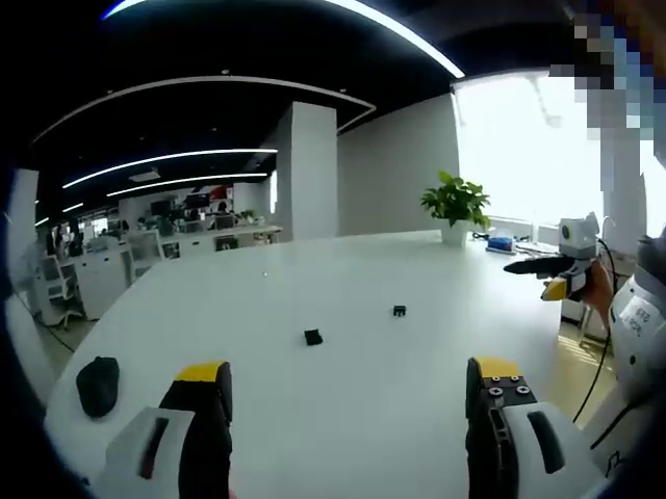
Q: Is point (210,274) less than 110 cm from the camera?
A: Yes
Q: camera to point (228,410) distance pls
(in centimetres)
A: 7.3 cm
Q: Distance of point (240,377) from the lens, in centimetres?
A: 19.1 cm
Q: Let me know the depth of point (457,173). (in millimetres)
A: 2182 mm
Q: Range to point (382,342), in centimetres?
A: 26.3 cm
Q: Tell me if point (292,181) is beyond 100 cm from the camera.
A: Yes
